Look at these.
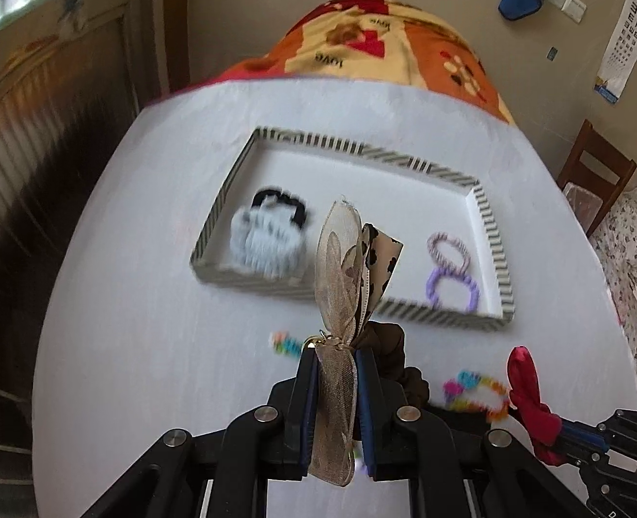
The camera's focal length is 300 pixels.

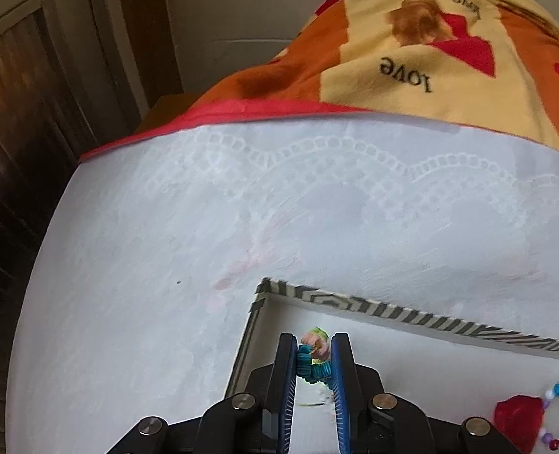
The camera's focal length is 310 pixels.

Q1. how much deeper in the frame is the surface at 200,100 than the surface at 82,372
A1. ~7.0 centimetres.

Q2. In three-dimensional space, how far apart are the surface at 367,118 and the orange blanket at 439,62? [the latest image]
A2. ~11.2 centimetres.

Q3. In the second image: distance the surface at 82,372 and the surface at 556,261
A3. ~41.1 centimetres.

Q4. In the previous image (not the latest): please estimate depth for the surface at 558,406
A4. ~24.3 centimetres.

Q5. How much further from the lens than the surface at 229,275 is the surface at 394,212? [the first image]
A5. ~10.8 centimetres.

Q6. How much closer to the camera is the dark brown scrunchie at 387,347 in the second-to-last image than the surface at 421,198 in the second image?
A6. 7.8 centimetres.

